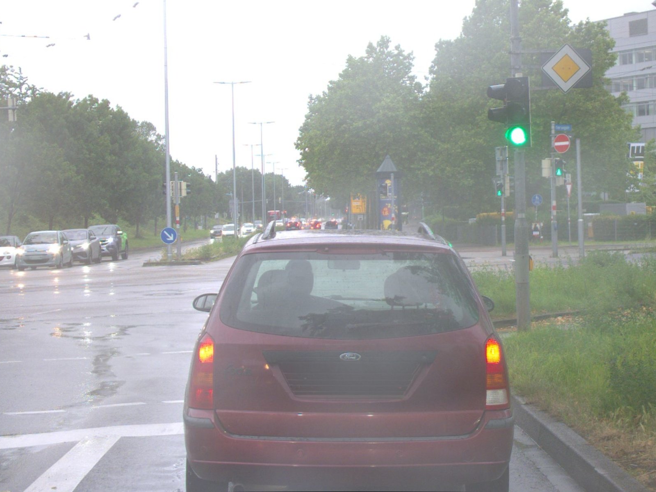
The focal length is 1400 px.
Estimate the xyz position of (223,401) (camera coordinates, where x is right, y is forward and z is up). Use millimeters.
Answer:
(-482, 6497, -714)

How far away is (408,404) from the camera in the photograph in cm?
640

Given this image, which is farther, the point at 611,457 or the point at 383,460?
the point at 611,457

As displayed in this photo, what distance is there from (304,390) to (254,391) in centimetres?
23

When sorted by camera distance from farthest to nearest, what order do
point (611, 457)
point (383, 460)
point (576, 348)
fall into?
point (576, 348), point (611, 457), point (383, 460)

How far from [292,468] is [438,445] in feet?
2.21

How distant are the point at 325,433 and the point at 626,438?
3.18 m

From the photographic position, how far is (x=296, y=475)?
6.36 meters

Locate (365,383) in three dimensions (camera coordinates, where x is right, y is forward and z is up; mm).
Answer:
(170, 6441, -625)

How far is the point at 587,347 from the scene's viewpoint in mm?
12850

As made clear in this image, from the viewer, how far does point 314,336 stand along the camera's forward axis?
255 inches

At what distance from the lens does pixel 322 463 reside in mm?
6371

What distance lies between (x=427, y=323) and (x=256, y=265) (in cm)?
84

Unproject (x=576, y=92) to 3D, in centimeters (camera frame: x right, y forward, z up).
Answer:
(283, 1600, 175)

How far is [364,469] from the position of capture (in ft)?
20.9

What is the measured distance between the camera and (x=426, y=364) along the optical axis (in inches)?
254

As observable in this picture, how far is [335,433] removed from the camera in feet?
21.1

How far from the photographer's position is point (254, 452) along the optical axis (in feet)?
21.1

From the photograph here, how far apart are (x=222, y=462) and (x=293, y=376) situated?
0.51 meters

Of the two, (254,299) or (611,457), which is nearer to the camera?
(254,299)

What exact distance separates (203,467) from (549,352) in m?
6.79

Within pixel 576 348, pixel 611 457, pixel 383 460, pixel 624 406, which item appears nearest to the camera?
pixel 383 460
